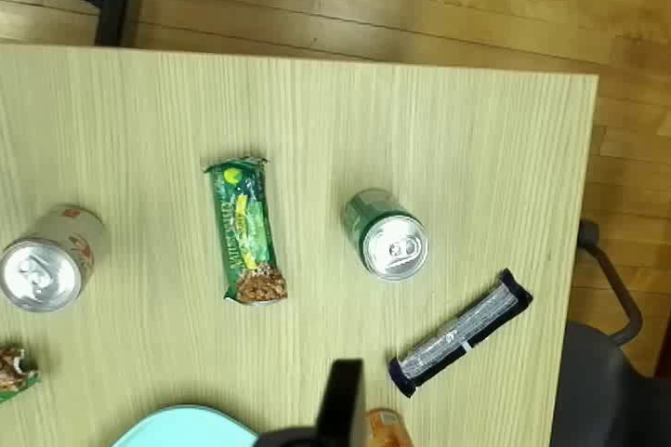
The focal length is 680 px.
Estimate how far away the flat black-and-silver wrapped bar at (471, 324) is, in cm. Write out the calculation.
Physical size ≈ 15.8 cm
Opposite edges: (396, 384), (520, 285)
Size in the image = √((520 − 396)² + (384 − 285)²) = 159 px
Distance = focal length × physical size / size in the image = 680 × 15.8 / 159 = 67.6 cm
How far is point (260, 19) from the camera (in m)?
1.10
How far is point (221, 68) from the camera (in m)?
0.55
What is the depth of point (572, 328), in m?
1.03
